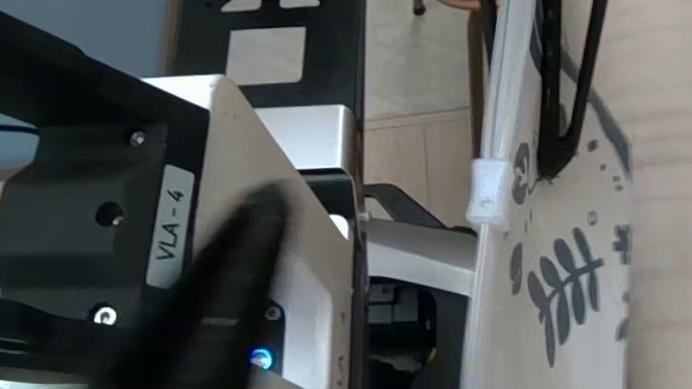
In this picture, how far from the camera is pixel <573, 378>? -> 158 mm.
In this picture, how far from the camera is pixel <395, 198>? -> 925 mm.
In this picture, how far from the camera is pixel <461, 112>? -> 1222 mm.
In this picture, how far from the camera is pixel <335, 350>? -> 418 mm.
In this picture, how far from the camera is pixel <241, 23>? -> 569 mm.
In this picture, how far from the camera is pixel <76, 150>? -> 229 mm.
